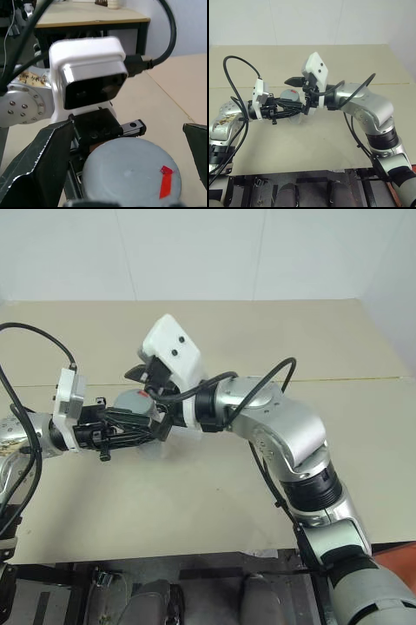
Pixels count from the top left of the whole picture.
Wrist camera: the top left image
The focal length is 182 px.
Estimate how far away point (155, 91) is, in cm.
49.5
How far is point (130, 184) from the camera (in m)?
0.086
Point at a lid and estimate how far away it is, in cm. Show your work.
Location: (131, 176)
Edge pixels: (81, 176), (180, 176)
Size in the image = 180 - 81 = 99 px
Actual size: about 5.2 cm
Distance = focal length * actual size / size in the image = 182 * 5.2 / 99 = 9.6 cm
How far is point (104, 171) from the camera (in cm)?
9.2
